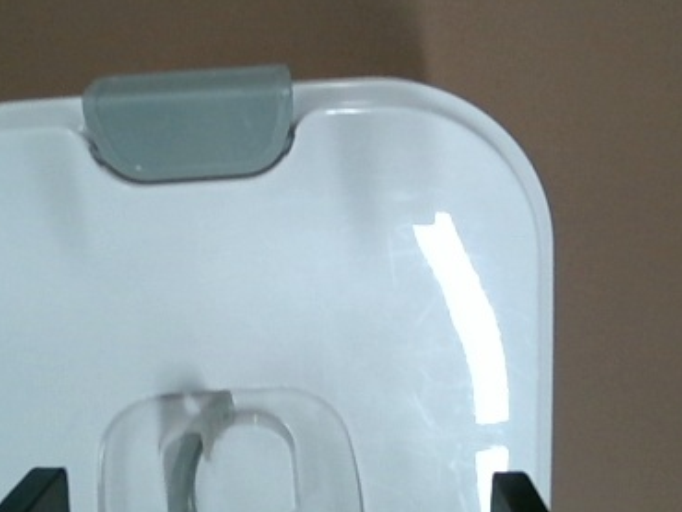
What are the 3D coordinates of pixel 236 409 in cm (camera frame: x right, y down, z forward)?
(-3.7, 5.4, 25.3)

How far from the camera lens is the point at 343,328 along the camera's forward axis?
24.3 cm

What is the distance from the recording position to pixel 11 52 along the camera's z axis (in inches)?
14.01

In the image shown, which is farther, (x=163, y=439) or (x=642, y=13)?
(x=642, y=13)

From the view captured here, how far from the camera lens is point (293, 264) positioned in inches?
9.24

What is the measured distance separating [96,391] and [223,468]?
5.3cm

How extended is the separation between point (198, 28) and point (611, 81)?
0.218 metres

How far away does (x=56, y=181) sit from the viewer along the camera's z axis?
8.76 inches

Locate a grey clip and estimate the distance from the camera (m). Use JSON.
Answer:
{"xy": [187, 120], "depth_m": 0.216}

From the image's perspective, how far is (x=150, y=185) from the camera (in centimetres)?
22.3

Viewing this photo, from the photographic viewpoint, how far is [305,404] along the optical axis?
253 millimetres

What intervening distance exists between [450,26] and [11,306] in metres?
0.251

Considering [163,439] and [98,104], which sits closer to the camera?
[98,104]

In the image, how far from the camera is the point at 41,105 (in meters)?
0.220

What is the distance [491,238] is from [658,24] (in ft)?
0.698

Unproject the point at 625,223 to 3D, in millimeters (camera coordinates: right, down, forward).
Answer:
(158, -18, 399)

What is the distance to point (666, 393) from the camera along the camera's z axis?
428 millimetres

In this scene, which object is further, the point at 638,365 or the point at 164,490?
the point at 638,365
